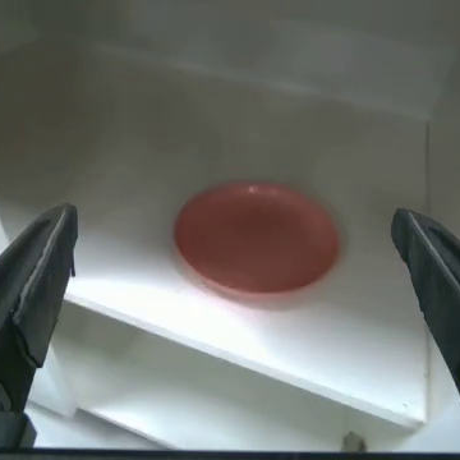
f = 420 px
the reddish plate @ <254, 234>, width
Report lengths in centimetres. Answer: about 17.2 centimetres
